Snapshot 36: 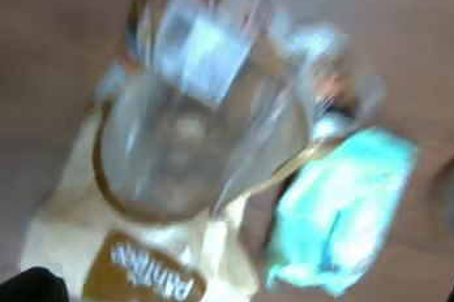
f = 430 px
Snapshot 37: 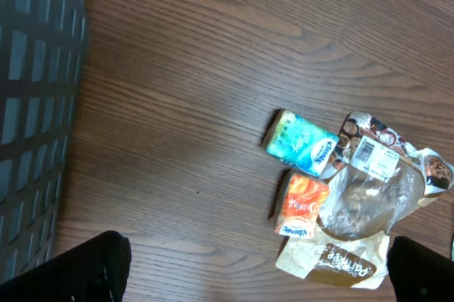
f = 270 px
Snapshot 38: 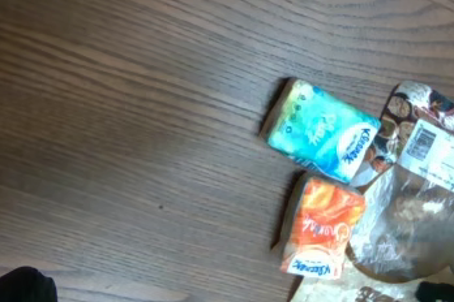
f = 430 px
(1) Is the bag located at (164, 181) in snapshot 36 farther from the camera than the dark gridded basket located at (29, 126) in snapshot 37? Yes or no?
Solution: yes
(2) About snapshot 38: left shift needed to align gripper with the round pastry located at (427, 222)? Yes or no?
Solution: no
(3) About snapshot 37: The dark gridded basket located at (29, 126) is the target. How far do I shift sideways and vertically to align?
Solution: left 150 mm / up 9 mm
